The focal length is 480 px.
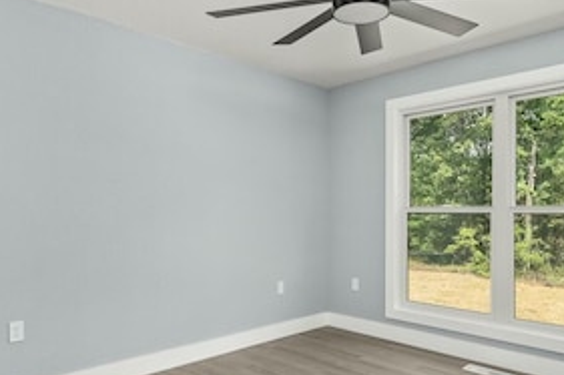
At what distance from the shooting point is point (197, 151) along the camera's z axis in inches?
153

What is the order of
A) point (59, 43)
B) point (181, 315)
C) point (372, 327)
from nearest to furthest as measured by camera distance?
point (59, 43) → point (181, 315) → point (372, 327)

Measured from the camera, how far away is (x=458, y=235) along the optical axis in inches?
160

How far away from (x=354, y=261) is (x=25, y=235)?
9.50 feet

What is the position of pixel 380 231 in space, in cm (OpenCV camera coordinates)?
(94, 43, 451)

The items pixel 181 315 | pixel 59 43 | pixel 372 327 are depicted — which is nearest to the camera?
pixel 59 43

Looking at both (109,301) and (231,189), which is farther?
(231,189)

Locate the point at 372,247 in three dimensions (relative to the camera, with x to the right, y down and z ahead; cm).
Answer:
(88, 59, 456)

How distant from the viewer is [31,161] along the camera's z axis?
119 inches

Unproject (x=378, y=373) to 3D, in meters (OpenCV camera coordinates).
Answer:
(0.71, 1.36, 3.42)

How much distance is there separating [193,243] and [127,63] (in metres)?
1.42

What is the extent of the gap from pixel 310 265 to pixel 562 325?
2.24m

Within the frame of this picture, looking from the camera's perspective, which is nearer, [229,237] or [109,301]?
[109,301]

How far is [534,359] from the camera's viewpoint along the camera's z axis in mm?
3339

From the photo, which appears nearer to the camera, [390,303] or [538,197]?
[538,197]

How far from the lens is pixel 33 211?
3.01m

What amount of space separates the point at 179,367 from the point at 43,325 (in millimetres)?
1048

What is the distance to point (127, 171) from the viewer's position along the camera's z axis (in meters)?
3.45

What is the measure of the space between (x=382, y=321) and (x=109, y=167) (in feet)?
8.98

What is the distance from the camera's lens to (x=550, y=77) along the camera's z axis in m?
3.38

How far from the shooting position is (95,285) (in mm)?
3254

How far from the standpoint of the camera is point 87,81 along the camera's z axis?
326 centimetres

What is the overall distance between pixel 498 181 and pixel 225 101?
2305mm
